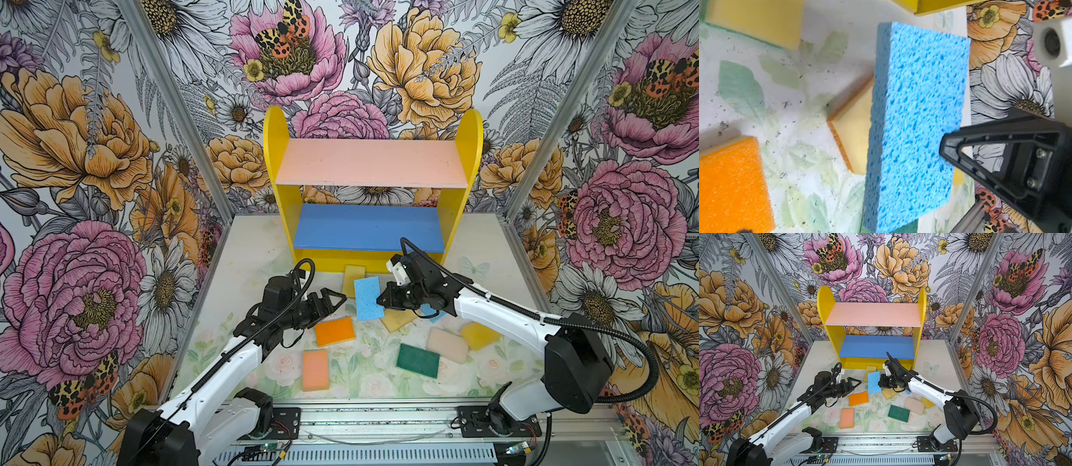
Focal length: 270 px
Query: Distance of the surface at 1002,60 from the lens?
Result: ~750 millimeters
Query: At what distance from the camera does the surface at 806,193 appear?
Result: ~262 millimeters
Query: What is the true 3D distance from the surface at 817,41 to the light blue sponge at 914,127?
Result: ~154 millimeters
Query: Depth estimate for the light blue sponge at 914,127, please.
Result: ~172 millimeters
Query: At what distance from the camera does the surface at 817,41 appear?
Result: ~271 millimeters
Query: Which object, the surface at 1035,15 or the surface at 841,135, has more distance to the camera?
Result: the surface at 1035,15
